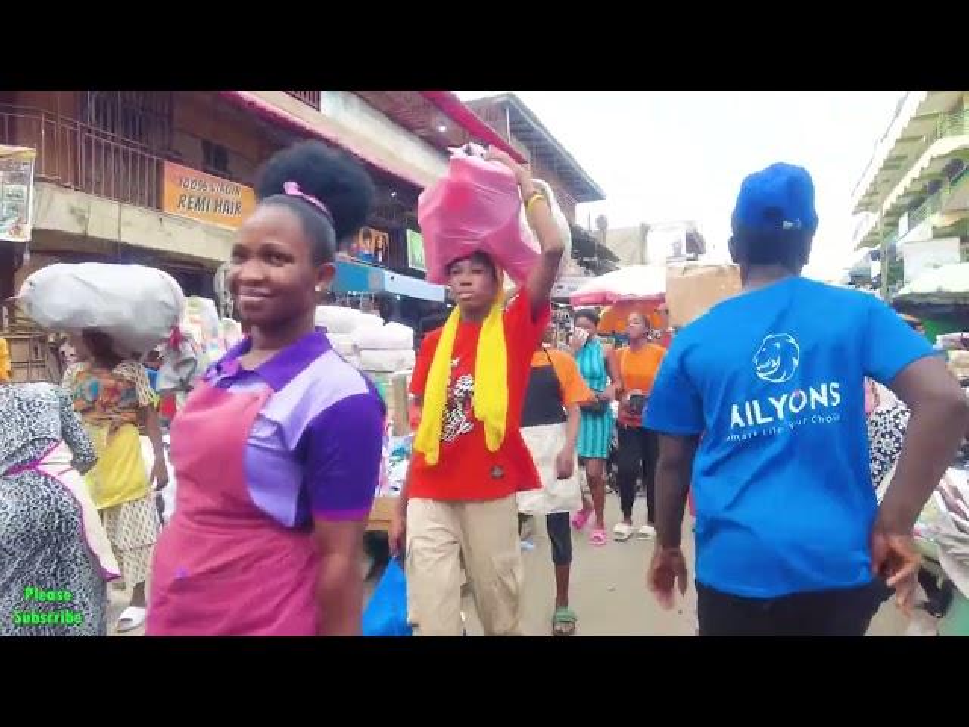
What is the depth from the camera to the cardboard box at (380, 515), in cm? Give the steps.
Edges: (388, 494), (376, 530)
Actual size across the view ≈ 24.4 cm
Size in pixels = sqrt((388 - 376)^2 + (530 - 494)^2) = 38 px
Focal length ≈ 740 px
Depth = focal length * actual size / size in pixels = 740 * 24.4 / 38 = 475.2 cm
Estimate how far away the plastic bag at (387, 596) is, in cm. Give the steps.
Edges: (391, 557), (391, 636)
Actual size across the view ≈ 30.7 cm
Size in pixels = 636 - 557 = 79 px
Depth = focal length * actual size / size in pixels = 740 * 30.7 / 79 = 287.6 cm
